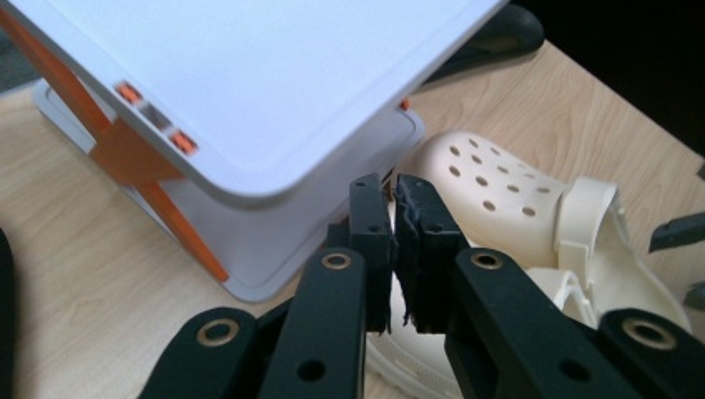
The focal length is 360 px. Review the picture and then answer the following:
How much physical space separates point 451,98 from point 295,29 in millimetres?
288

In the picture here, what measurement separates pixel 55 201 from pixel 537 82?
1.699ft

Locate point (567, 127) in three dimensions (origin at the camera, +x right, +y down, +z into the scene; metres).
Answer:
(0.258, -0.087, 0.431)

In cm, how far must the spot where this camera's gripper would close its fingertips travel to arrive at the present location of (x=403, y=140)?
24.7

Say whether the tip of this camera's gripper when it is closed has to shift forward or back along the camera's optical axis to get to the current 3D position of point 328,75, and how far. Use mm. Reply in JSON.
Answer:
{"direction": "forward", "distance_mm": 38}

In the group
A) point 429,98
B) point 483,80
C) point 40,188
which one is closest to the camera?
point 40,188

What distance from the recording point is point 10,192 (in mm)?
260

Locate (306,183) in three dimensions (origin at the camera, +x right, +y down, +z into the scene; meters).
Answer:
(-0.017, -0.006, 0.131)

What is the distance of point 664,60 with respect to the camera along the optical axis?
53.4 centimetres

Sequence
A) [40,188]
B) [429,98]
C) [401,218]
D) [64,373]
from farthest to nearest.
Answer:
[429,98] → [40,188] → [64,373] → [401,218]

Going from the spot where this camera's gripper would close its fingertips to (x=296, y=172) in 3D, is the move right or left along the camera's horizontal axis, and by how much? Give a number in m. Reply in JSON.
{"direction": "left", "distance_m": 0.029}

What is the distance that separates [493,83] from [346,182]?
0.808ft

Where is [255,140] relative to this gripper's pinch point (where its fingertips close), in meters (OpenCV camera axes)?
(-0.045, -0.023, 0.018)

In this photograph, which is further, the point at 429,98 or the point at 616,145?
the point at 616,145

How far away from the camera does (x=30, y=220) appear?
0.254m

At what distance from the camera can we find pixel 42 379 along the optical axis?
0.215 m

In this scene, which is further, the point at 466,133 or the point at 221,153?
the point at 466,133

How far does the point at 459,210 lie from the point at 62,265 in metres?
0.283

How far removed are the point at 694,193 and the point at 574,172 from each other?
0.541 ft

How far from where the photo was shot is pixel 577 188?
24.7 cm

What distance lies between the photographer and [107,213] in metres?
0.267

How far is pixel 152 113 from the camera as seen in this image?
4.83 inches

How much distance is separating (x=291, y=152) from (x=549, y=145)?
375mm

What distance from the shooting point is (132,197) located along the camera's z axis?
0.269 metres

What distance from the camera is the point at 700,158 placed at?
1.512ft

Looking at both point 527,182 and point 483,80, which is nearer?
point 527,182

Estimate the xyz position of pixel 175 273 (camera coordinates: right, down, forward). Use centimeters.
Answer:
(-12.8, 5.3, 25.9)
